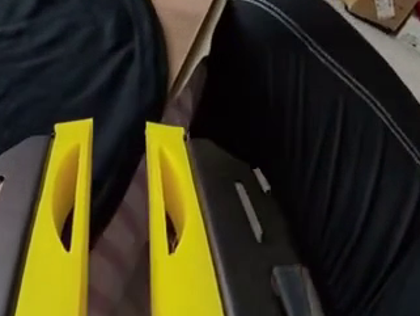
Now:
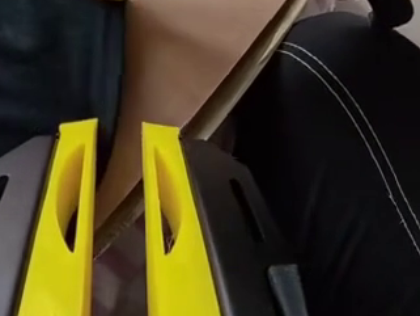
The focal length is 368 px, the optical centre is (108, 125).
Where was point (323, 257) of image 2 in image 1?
[289, 101]
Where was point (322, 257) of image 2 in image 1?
[289, 101]
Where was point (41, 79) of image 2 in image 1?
[114, 16]
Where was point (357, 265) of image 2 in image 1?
[310, 95]
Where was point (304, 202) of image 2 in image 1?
[268, 74]
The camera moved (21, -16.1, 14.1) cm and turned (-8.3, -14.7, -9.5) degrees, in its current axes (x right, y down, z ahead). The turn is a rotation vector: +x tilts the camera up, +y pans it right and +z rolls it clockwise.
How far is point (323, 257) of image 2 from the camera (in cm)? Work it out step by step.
Match in image 1: (289, 101)
Lens distortion: too large to triangulate
Depth by eye ≈ 27.5 cm
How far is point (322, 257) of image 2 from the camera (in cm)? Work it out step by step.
Match in image 1: (289, 101)
Lens distortion: too large to triangulate
Depth by eye ≈ 27.6 cm
